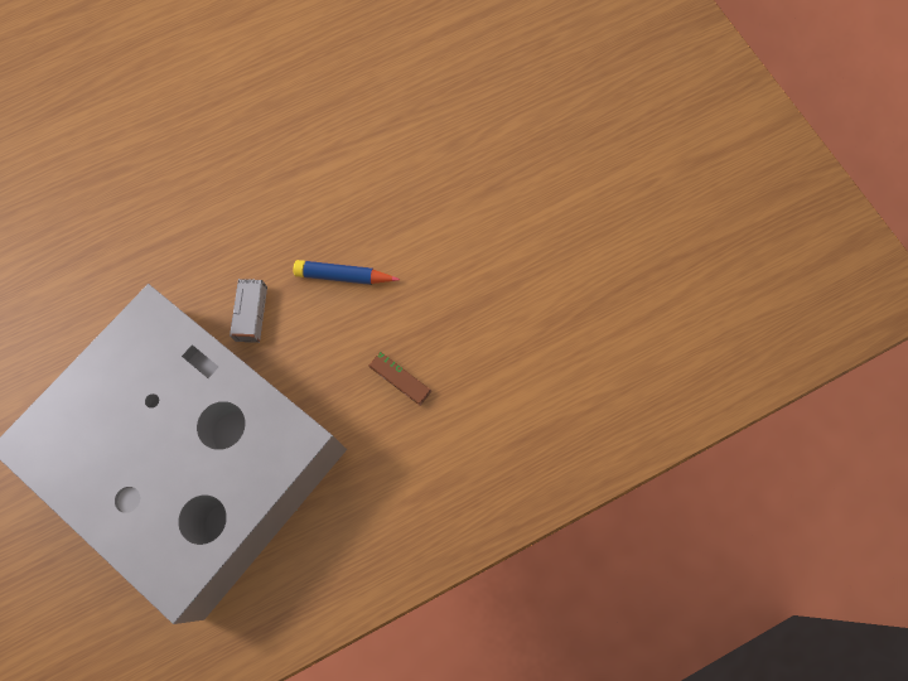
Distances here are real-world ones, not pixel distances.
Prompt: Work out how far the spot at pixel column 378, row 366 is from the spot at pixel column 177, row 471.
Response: ~178 mm

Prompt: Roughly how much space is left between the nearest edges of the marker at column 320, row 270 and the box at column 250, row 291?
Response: ~26 mm

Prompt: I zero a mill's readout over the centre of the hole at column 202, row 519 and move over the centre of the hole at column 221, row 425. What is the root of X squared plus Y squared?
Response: ~70 mm

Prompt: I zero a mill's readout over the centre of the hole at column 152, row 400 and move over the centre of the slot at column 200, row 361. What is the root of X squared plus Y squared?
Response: ~46 mm

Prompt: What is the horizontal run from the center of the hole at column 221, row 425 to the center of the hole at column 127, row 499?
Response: ~85 mm

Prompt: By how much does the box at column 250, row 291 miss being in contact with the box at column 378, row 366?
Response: ~99 mm

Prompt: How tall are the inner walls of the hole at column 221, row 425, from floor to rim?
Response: ~38 mm

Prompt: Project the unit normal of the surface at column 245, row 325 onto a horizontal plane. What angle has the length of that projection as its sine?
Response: ~0°

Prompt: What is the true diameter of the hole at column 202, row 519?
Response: ~35 mm

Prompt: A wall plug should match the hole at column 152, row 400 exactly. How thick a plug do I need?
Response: ~11 mm

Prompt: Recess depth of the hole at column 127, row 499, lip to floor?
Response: ~5 mm

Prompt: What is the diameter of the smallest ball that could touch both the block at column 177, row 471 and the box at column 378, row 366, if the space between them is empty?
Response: ~64 mm

